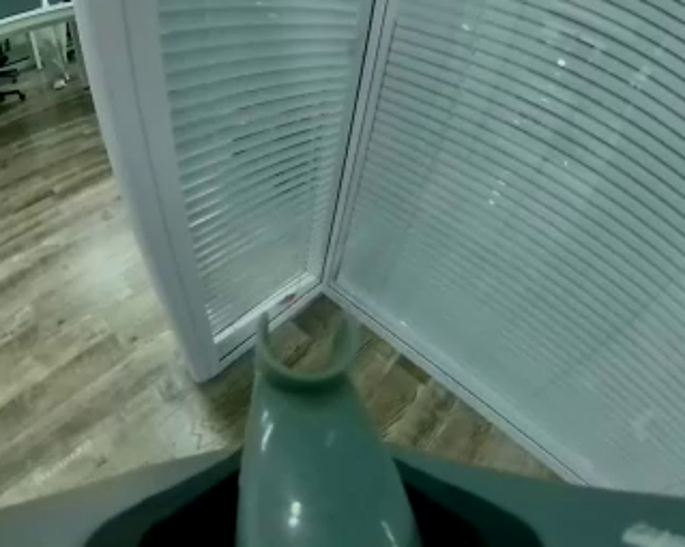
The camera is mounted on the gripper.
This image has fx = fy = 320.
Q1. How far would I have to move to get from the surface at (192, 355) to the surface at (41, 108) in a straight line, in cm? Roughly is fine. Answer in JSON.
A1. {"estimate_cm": 303}

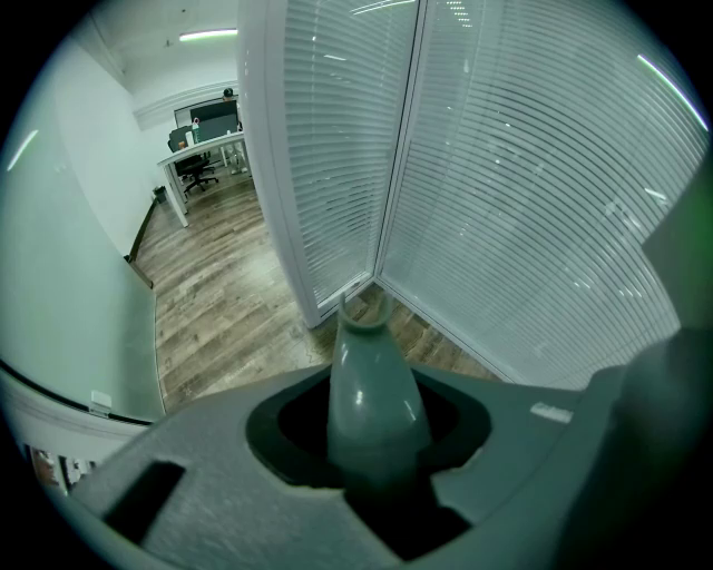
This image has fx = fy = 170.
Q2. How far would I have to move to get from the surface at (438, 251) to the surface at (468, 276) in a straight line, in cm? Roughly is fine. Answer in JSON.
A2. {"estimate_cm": 16}

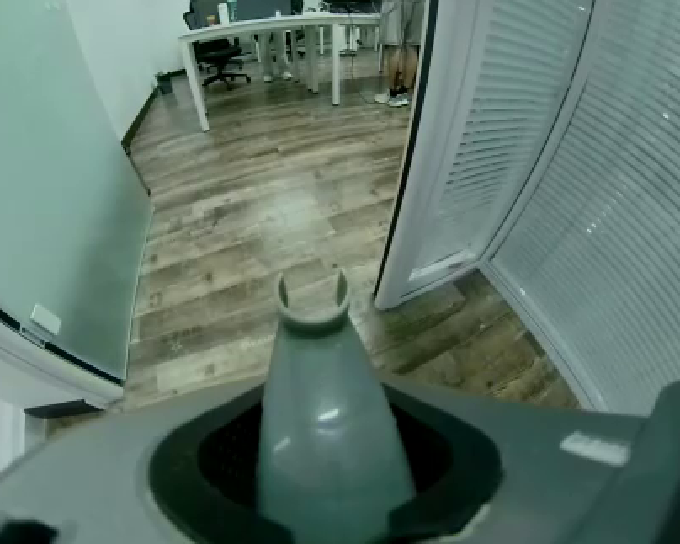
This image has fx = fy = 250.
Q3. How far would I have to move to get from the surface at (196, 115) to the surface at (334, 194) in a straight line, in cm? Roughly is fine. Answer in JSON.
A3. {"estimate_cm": 205}

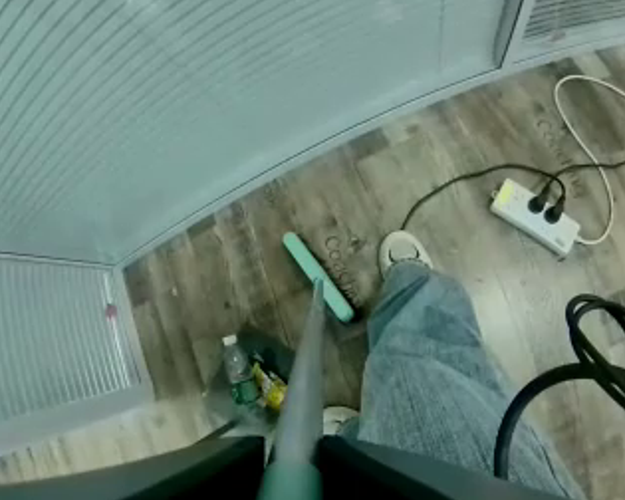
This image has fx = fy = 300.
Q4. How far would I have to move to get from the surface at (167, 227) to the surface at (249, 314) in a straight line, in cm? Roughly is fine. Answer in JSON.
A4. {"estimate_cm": 38}

